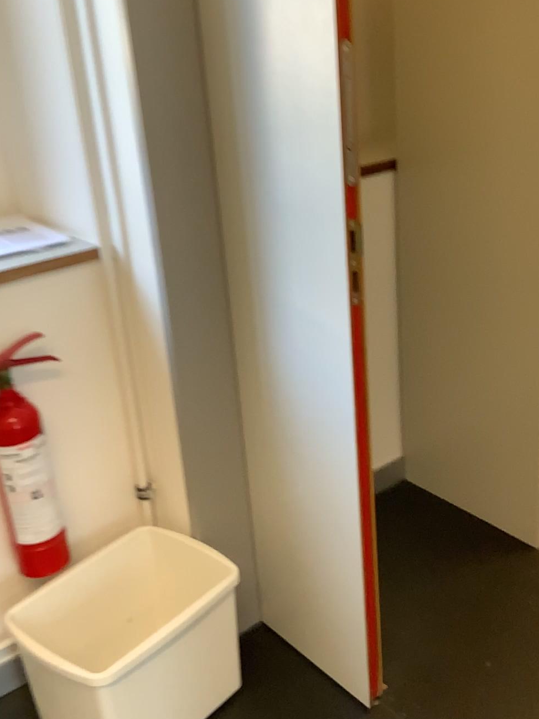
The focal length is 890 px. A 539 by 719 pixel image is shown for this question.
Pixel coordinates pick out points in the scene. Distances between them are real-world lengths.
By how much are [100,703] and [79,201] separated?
1031 mm

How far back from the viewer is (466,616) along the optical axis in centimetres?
215

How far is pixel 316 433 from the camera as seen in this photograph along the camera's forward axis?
69.3 inches

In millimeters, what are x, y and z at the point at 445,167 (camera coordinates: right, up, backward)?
(447, 488, -2219)

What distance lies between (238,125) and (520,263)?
0.84m

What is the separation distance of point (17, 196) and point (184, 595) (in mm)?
1051

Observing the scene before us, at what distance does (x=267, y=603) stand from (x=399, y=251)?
1.02 meters

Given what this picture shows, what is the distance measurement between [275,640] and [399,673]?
0.31 m

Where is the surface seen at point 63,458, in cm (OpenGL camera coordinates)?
(-46, -22, -203)

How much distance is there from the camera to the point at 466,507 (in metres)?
2.53

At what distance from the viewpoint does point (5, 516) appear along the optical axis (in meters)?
1.97

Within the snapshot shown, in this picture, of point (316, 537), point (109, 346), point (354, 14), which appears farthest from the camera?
point (354, 14)

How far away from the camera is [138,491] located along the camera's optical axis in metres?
2.18

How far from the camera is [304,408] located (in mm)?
1771

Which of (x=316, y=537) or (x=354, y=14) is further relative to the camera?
(x=354, y=14)

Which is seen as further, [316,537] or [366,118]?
[366,118]

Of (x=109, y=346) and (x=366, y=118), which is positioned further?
(x=366, y=118)

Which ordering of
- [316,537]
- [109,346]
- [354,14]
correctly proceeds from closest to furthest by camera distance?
1. [316,537]
2. [109,346]
3. [354,14]

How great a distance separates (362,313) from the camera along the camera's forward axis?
99.2 inches

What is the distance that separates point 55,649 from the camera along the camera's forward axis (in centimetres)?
176

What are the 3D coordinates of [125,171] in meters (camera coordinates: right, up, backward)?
(-0.29, 0.38, -1.78)

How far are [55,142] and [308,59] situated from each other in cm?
75

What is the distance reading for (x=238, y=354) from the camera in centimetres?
190
